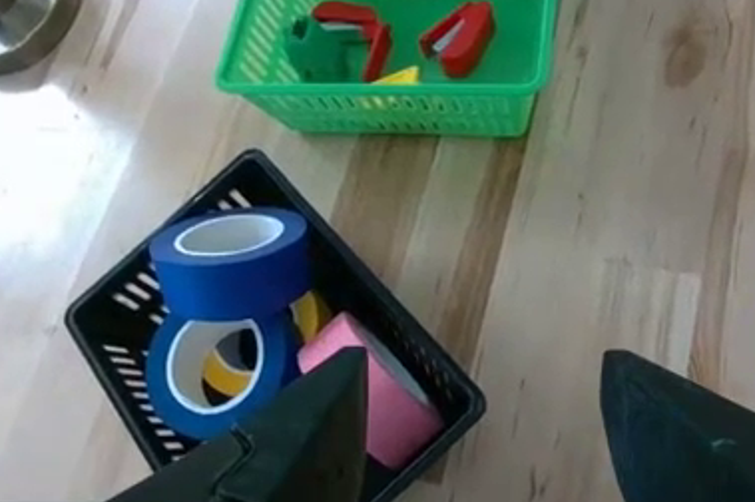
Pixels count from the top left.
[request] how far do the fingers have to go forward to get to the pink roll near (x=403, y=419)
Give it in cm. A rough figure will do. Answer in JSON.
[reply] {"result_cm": 11}
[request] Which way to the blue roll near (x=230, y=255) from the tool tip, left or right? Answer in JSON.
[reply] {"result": "left"}
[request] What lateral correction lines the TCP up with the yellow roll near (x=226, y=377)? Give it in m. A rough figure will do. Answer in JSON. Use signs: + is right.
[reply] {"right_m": -0.10}
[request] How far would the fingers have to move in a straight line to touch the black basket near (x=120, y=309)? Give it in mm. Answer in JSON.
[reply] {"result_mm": 234}
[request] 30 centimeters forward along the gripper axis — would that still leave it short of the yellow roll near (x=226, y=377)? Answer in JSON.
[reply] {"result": false}
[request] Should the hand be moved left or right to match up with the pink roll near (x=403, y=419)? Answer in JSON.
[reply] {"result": "left"}
